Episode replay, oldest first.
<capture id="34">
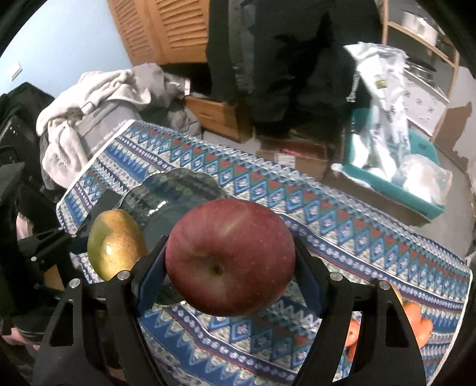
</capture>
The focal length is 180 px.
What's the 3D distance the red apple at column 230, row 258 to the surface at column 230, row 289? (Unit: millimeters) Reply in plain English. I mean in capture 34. That's roughly 16 mm.
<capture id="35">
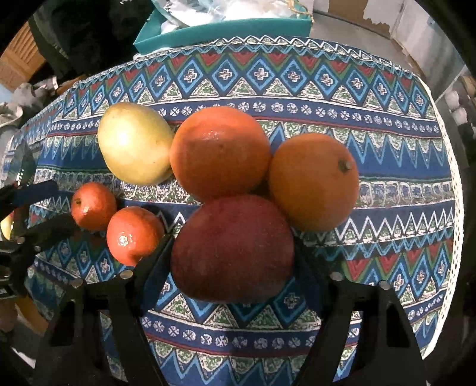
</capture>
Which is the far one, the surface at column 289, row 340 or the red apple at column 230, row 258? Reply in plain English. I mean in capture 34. It would be the surface at column 289, row 340.
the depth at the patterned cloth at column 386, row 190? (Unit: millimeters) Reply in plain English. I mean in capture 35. The patterned cloth at column 386, row 190 sits about 122 mm away.
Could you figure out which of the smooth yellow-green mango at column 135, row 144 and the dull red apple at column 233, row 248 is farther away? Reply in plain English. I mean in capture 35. The smooth yellow-green mango is the more distant one.
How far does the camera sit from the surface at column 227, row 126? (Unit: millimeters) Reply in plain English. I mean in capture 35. It's about 103 mm away.
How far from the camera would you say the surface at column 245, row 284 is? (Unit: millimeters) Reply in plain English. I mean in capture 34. Looks like 74 mm.
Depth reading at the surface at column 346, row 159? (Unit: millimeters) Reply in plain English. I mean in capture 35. Depth: 88 mm.
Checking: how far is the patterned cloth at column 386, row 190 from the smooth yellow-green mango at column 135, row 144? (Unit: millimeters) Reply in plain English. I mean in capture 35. The distance is about 209 mm.
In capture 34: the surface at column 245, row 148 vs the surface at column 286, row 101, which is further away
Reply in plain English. I think the surface at column 245, row 148.
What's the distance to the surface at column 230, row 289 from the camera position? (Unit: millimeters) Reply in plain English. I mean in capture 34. It's 75 mm away.
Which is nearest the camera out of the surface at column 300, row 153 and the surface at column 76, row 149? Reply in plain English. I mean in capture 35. I'd say the surface at column 300, row 153.
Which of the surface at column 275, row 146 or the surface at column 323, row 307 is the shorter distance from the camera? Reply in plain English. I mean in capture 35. The surface at column 323, row 307 is in front.
